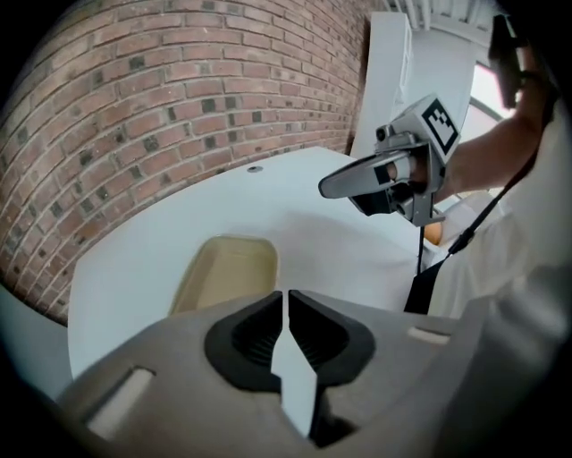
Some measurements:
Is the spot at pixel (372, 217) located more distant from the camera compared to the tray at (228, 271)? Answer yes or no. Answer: yes
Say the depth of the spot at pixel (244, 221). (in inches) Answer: I'd estimate 11.0 in.
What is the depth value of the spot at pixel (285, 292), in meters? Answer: The camera is 0.183 m from the spot at pixel (285, 292).
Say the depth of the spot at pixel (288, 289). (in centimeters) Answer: Maybe 18.7 cm.
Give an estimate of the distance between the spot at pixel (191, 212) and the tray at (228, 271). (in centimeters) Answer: Straight line: 20.5 cm.
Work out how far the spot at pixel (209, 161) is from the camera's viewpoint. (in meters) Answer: Maybe 0.401 m.
